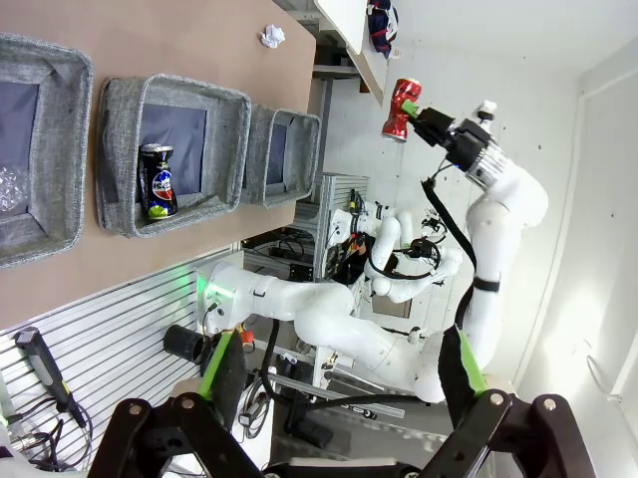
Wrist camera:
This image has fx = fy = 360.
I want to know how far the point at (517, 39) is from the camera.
2392 mm

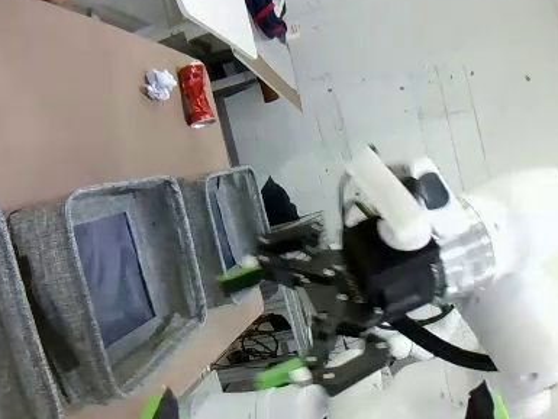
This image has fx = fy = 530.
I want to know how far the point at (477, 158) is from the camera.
3404 mm

